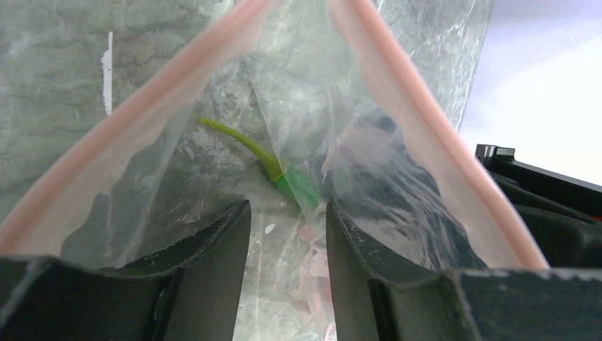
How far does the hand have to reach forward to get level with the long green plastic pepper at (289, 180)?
Something like 2.7 cm.
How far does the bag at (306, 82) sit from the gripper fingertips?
Looks like 6.9 cm.
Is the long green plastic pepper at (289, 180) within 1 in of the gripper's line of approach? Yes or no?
yes
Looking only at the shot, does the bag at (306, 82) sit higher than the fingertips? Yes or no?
Yes.
